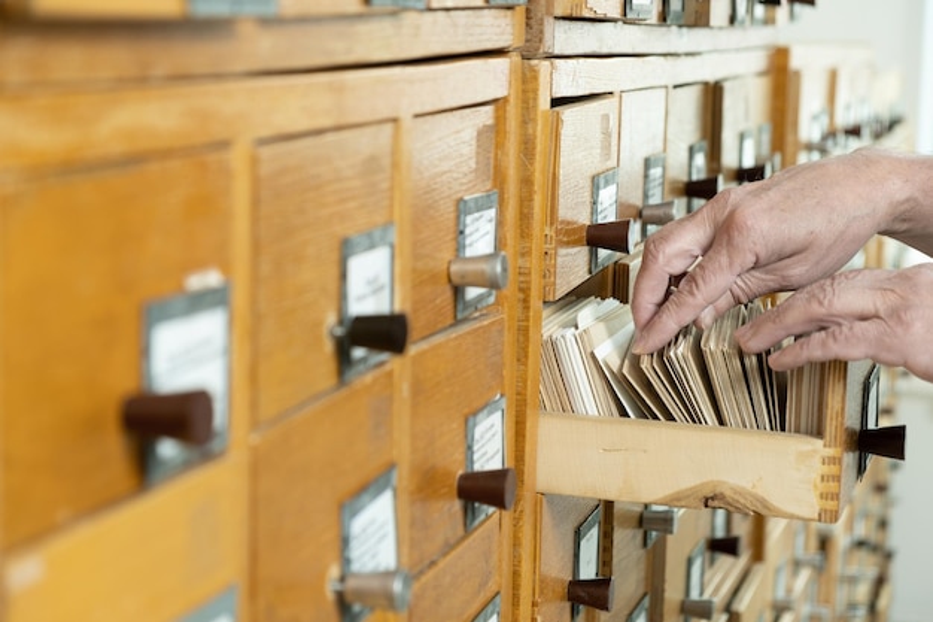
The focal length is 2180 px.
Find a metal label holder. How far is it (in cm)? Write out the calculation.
Pixel: (194, 370)
Opposite edges: (179, 472), (195, 291)
Apparent size = √((195 - 179)² + (472 - 291)²) = 182 px
Physical size ≈ 8.0 cm
Depth = focal length · physical size / apparent size = 2180 · 8.0 / 182 = 95.8 cm
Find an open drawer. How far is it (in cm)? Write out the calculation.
Pixel: (719, 458)
Opposite edges: (540, 467), (900, 446)
Apparent size = √((900 - 540)² + (467 - 446)²) = 361 px
Physical size ≈ 22.8 cm
Depth = focal length · physical size / apparent size = 2180 · 22.8 / 361 = 137.7 cm
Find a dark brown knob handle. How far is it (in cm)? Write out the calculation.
Pixel: (172, 416)
Opposite edges: (124, 413), (212, 418)
Apparent size = √((212 - 124)² + (418 - 413)²) = 88 px
Physical size ≈ 3.8 cm
Depth = focal length · physical size / apparent size = 2180 · 3.8 / 88 = 94.1 cm
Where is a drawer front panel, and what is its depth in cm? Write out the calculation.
Pixel: (310, 252)
Opposite edges: (272, 416), (340, 130)
Apparent size = √((340 - 272)² + (416 - 130)²) = 294 px
Physical size ≈ 14.3 cm
Depth = focal length · physical size / apparent size = 2180 · 14.3 / 294 = 106.0 cm
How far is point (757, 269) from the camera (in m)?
1.472
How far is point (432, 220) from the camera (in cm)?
122.9
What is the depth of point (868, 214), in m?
1.514
